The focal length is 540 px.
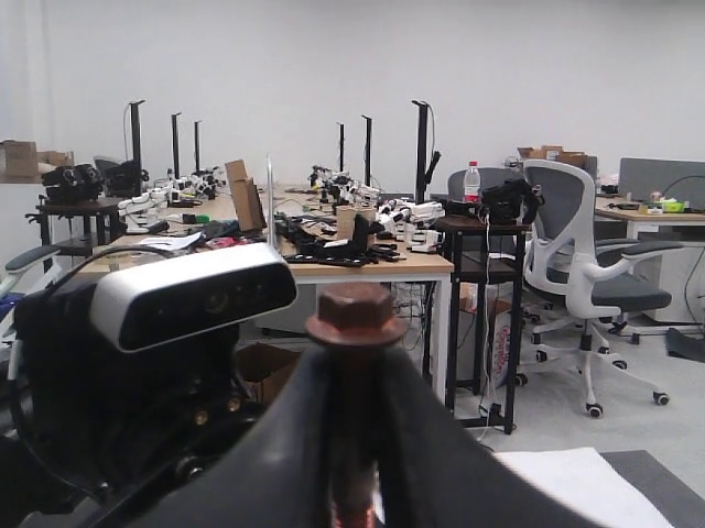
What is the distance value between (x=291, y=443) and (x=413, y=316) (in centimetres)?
329.7

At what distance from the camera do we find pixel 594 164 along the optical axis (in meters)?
4.224

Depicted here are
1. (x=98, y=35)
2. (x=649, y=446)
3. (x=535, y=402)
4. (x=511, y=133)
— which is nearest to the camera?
(x=649, y=446)

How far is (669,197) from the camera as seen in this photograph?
3.738m

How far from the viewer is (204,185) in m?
3.281

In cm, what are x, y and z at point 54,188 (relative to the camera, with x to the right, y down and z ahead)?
(-131.9, -22.2, 240.4)

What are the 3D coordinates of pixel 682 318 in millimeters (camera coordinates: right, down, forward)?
(2042, 495, 3377)

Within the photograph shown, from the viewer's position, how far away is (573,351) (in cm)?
272.0

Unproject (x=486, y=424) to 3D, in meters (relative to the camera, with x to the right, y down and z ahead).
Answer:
(0.544, 0.758, 2.216)

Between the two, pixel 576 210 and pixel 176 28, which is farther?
pixel 176 28

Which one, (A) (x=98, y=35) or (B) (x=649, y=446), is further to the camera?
(A) (x=98, y=35)

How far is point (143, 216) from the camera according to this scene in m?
2.465

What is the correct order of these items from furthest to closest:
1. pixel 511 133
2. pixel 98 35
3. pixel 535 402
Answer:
pixel 511 133 → pixel 98 35 → pixel 535 402

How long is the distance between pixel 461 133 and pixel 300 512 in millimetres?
4310

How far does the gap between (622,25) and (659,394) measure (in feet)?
10.047

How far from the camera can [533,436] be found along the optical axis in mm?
2180

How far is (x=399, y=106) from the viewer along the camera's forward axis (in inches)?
161.51

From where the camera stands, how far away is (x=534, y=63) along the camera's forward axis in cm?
420.8

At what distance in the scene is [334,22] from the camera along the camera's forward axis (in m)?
3.965

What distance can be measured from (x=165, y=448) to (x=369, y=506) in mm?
114

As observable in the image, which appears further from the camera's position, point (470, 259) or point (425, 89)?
point (425, 89)

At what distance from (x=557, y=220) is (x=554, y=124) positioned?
2.218m

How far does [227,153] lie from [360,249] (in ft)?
7.850
